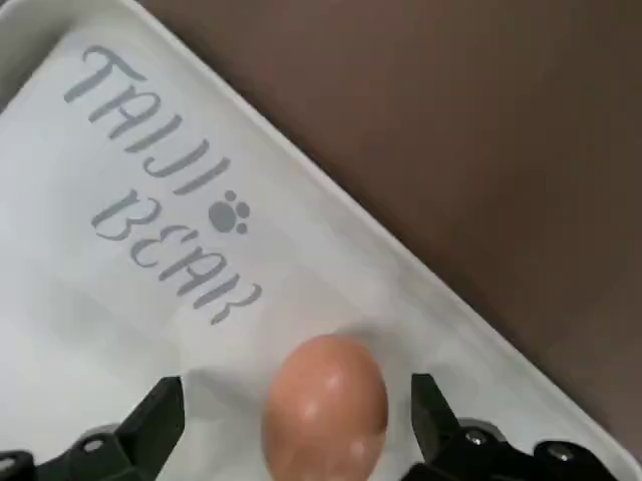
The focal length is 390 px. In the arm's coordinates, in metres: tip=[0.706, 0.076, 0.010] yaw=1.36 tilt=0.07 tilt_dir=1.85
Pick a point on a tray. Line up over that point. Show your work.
Tray: at (151, 300)
Spot straight below the gripper: (301, 378)
Error right in the image ~ -0.057 m
Error up in the image ~ 0.033 m
Image right, in the arm's axes = (cos(yaw), sin(yaw)) = (cos(1.36), sin(1.36)) = (0.209, 0.978)
Image up, in the arm's axes = (-sin(yaw), cos(yaw)) = (-0.978, 0.209)
Move = error right * image right + error up * image up = -0.057 * (0.209, 0.978) + 0.033 * (-0.978, 0.209) = (-0.044, -0.049) m
New position = tip + move = (0.706, 0.076) + (-0.044, -0.049) = (0.662, 0.027) m
Length of the move = sqrt((-0.044)**2 + (-0.049)**2) = 0.066 m
Lined up already (within 0.02 m)? 0.066 >= 0.02, so no
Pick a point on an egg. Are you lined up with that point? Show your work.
Egg: at (325, 401)
Spot straight below the gripper: (301, 378)
Error right in the image ~ 0.008 m
Error up in the image ~ 0.006 m (measured parallel to the ground, though from here the point appears below the landing spot)
Image right, in the arm's axes = (cos(yaw), sin(yaw)) = (cos(1.36), sin(1.36)) = (0.209, 0.978)
Image up, in the arm's axes = (-sin(yaw), cos(yaw)) = (-0.978, 0.209)
Move = error right * image right + error up * image up = 0.008 * (0.209, 0.978) + 0.006 * (-0.978, 0.209) = (-0.004, 0.009) m
New position = tip + move = (0.706, 0.076) + (-0.004, 0.009) = (0.702, 0.085) m
Length of the move = sqrt((-0.004)**2 + 0.009**2) = 0.010 m
Lined up (within 0.02 m)? 0.010 < 0.02, so yes
